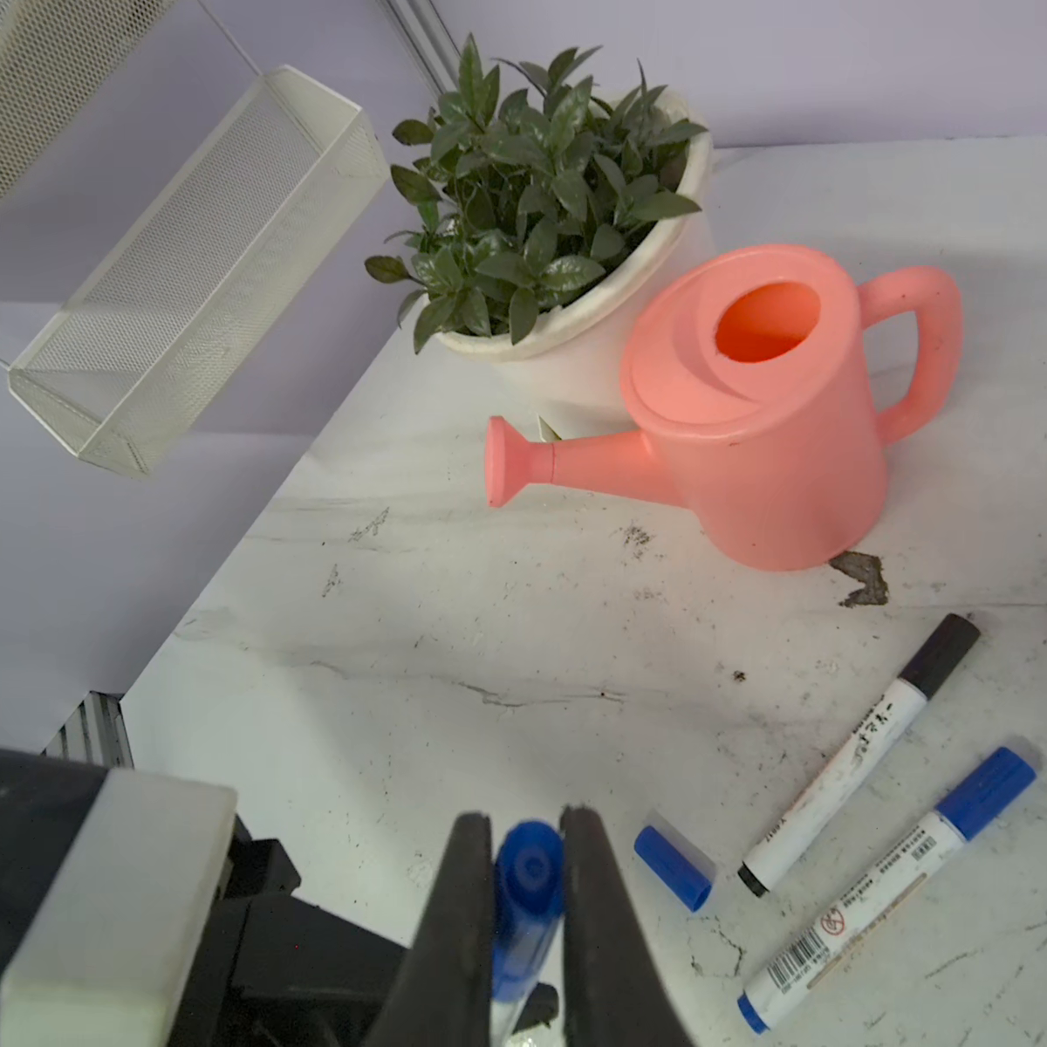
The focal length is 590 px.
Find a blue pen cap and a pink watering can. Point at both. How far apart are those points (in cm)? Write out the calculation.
Blue pen cap: pixel (529, 856), depth ~ 8.3 cm
Pink watering can: pixel (744, 379), depth ~ 22.5 cm
Gap in the image plane ~ 12.5 cm
Depth gap = 22.5 - 8.3 = 14.2 cm
Total distance = sqrt(gap in the image plane**2 + depth gap**2) = sqrt(12.5**2 + 14.2**2) = 18.9 cm
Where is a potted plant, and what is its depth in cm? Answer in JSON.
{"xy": [558, 187], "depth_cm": 24.1}
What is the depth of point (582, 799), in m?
0.305
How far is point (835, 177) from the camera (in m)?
0.406
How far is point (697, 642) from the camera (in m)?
0.311
